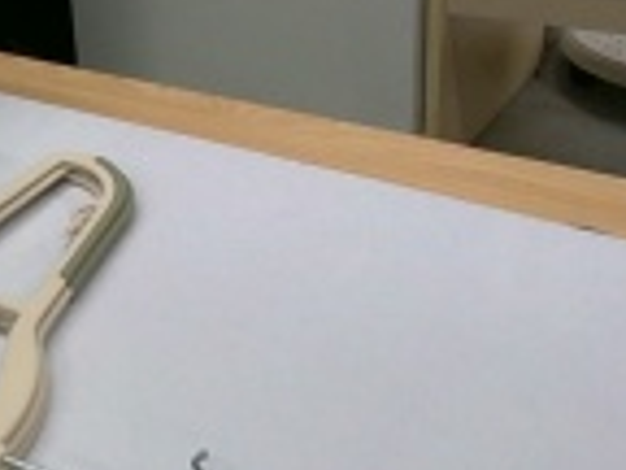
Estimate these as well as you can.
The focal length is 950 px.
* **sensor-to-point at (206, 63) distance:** 1.824 metres
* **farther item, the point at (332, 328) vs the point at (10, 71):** the point at (10, 71)
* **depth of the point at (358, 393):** 0.374 metres
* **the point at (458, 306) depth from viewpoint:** 0.420 metres
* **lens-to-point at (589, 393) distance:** 0.372 metres
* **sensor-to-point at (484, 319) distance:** 0.412 metres
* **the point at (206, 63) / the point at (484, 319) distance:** 1.486 metres
